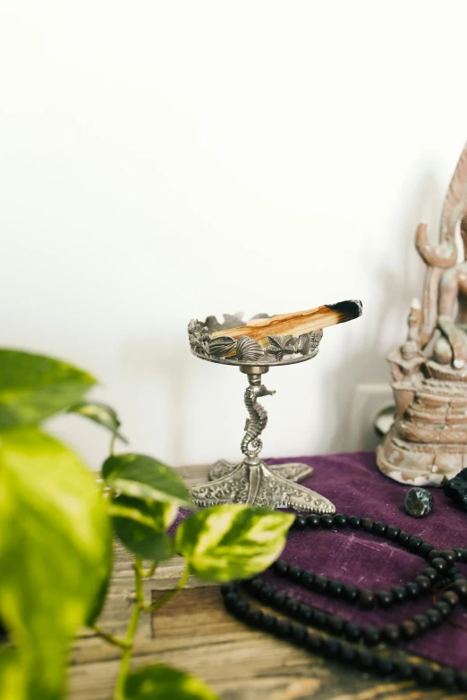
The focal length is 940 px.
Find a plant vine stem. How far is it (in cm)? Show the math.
Location: (170, 593)
Endpoints: (149, 611), (189, 566)
Span in pixels = sqrt((189 - 149)**2 + (611 - 566)**2) = 60 px
True span ~ 3.1 cm
Depth = focal length * true span / span in pixels = 940 * 3.1 / 60 = 48.6 cm
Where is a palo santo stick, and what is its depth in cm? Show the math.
Location: (296, 322)
Endpoints: (212, 336), (360, 309)
Span in pixels = sqrt((360 - 212)**2 + (336 - 309)**2) = 150 px
True span ~ 9.7 cm
Depth = focal length * true span / span in pixels = 940 * 9.7 / 150 = 60.8 cm
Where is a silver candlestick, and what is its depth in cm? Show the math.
Location: (252, 466)
Endpoints: (241, 314), (267, 507)
Span in pixels = sqrt((267 - 241)**2 + (507 - 314)**2) = 195 px
True span ~ 12.9 cm
Depth = focal length * true span / span in pixels = 940 * 12.9 / 195 = 62.2 cm
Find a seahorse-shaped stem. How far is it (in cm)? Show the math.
Location: (254, 417)
Endpoints: (251, 458), (258, 375)
Span in pixels = sqrt((258 - 251)**2 + (458 - 375)**2) = 83 px
True span ~ 5.5 cm
Depth = focal length * true span / span in pixels = 940 * 5.5 / 83 = 62.3 cm
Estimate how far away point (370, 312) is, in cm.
75.3
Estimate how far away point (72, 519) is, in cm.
39.4
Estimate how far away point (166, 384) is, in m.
0.723
